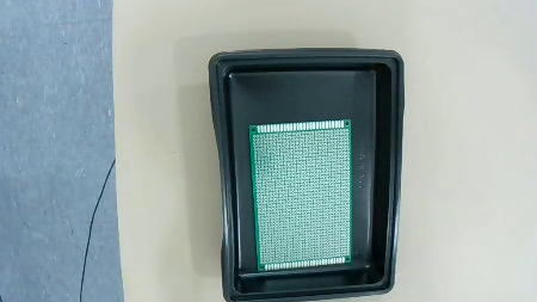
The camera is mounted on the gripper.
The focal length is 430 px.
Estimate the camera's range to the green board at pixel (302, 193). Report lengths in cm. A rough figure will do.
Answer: 33cm
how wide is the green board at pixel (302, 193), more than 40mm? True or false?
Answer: true
